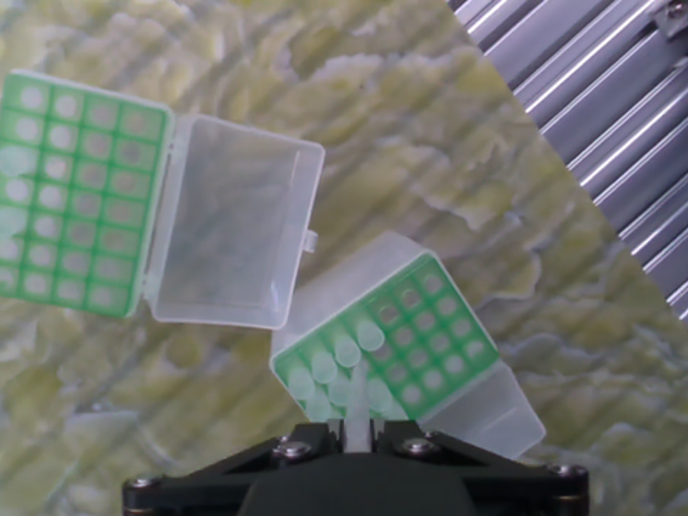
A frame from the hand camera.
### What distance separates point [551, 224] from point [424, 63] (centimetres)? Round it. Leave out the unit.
17

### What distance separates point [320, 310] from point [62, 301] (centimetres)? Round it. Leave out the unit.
16

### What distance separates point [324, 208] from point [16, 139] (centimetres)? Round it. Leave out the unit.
23

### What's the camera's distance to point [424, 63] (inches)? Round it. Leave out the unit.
20

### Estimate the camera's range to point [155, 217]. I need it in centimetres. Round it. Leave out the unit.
38

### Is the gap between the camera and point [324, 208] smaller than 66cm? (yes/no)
yes

